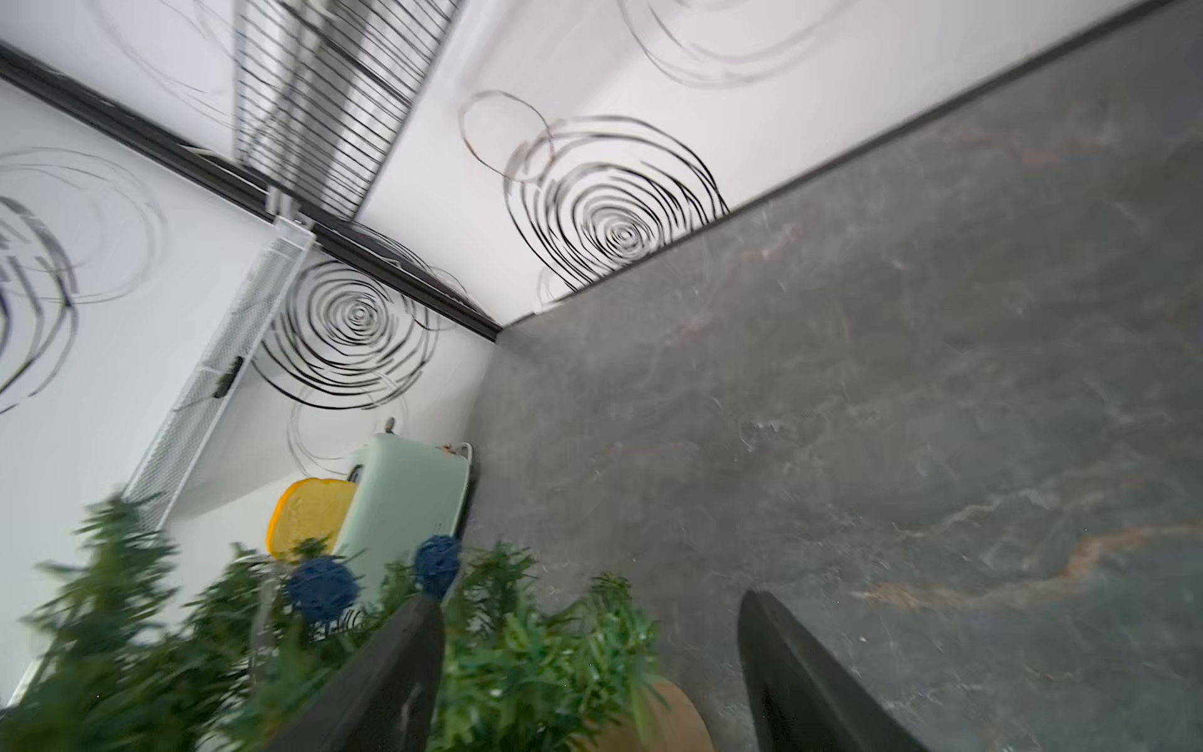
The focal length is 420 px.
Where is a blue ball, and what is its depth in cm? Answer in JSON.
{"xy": [323, 588], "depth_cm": 19.8}
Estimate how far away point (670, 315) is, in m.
0.47
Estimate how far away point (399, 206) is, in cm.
68.6
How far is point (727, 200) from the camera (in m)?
0.49
